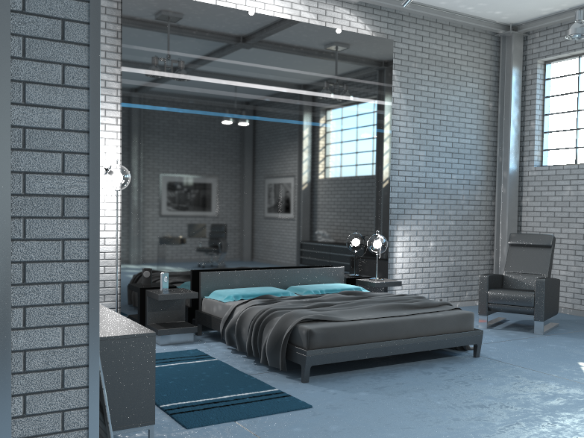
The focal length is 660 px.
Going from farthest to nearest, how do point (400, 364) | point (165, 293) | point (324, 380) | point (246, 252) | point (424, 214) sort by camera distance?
point (424, 214), point (246, 252), point (165, 293), point (400, 364), point (324, 380)

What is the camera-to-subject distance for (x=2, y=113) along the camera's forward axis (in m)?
2.13

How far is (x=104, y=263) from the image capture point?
6.78 meters

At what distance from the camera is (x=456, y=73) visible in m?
9.12

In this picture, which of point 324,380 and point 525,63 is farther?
point 525,63

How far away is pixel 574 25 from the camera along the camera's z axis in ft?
21.5

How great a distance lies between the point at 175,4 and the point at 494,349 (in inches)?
187

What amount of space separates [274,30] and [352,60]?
109cm

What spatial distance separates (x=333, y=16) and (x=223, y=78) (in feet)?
5.83

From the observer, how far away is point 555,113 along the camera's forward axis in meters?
9.15

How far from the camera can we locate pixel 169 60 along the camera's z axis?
692cm

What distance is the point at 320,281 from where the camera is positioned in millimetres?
7728

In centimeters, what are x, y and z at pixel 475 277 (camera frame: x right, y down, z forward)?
(265, 85, 940)

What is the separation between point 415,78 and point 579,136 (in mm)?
2373

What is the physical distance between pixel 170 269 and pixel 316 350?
243cm

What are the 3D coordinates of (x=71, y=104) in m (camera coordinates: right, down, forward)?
(-0.73, -0.38, 2.24)

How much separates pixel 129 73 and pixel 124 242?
1680mm

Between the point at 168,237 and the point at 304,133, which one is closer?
the point at 168,237

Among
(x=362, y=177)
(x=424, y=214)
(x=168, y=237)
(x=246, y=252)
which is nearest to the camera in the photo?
(x=168, y=237)

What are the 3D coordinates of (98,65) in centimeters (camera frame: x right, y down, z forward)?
(-65, -51, 227)

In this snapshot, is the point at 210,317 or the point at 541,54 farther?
the point at 541,54

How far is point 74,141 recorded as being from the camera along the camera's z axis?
2.24 m

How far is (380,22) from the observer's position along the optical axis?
8.44m
